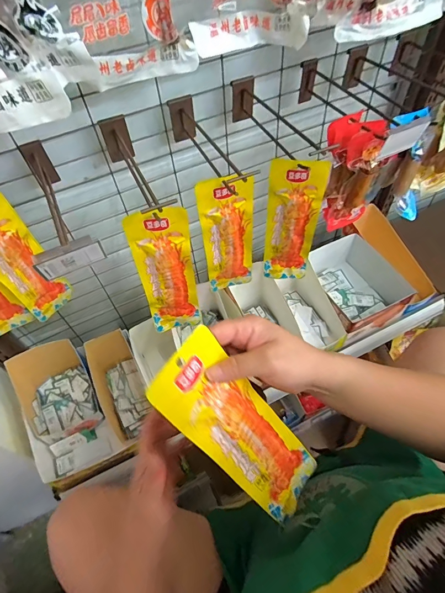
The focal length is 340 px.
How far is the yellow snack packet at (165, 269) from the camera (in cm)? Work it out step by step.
Edges: (152, 210), (188, 322)
Real size ≈ 15.9 cm
Size in the image = sqrt((188 - 152)^2 + (322 - 210)^2) = 118 px
Depth = focal length * real size / size in the image = 340 * 15.9 / 118 = 45.8 cm
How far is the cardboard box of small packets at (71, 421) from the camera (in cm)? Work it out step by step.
Edges: (31, 348), (86, 469)
Real size ≈ 24.3 cm
Size in the image = sqrt((86 - 31)^2 + (469 - 348)^2) = 133 px
Depth = focal length * real size / size in the image = 340 * 24.3 / 133 = 62.1 cm
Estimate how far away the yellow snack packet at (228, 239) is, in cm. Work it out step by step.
Edges: (221, 177), (226, 287)
Real size ≈ 16.1 cm
Size in the image = sqrt((226 - 221)^2 + (287 - 177)^2) = 110 px
Depth = focal length * real size / size in the image = 340 * 16.1 / 110 = 49.8 cm
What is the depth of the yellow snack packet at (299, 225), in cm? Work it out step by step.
Edges: (300, 160), (293, 277)
Real size ≈ 17.4 cm
Size in the image = sqrt((300 - 293)^2 + (277 - 160)^2) = 117 px
Depth = focal length * real size / size in the image = 340 * 17.4 / 117 = 50.6 cm
